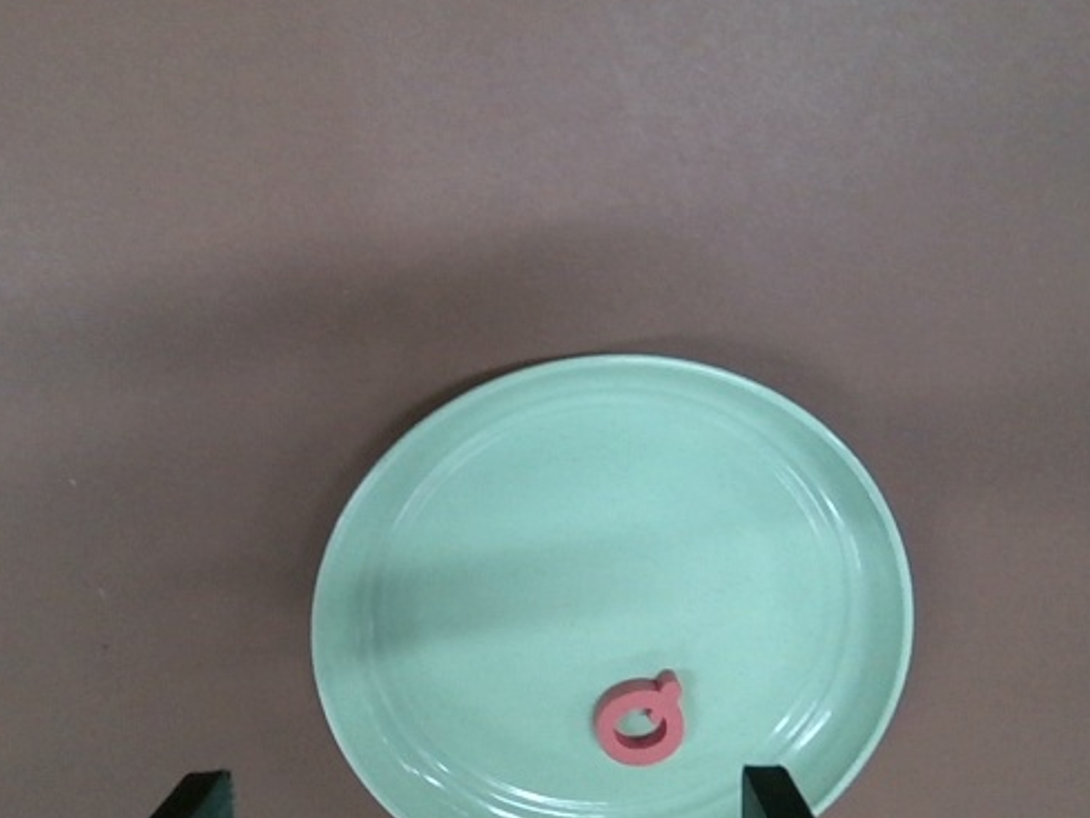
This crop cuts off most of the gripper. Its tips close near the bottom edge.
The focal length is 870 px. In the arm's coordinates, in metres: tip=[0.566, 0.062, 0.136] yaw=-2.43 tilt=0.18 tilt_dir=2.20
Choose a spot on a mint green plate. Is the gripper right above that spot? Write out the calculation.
Mint green plate: at (562, 533)
Where the gripper would land: (514, 531)
Error right in the image ≈ 0.016 m
Error up in the image ≈ -0.001 m
Image right, in the arm's axes = (cos(yaw), sin(yaw)) = (cos(-2.43), sin(-2.43)) = (-0.757, -0.653)
Image up, in the arm's axes = (-sin(yaw), cos(yaw)) = (0.653, -0.757)
Move = error right * image right + error up * image up = 0.016 * (-0.757, -0.653) + (-0.001) * (0.653, -0.757) = (-0.013, -0.010) m
Target = tip + move = (0.566, 0.062) + (-0.013, -0.010) = (0.553, 0.052) m
Distance to move = sqrt((-0.013)^2 + (-0.010)^2) = 0.016 m
Lined up (within 0.02 m)? 0.016 < 0.02, so yes
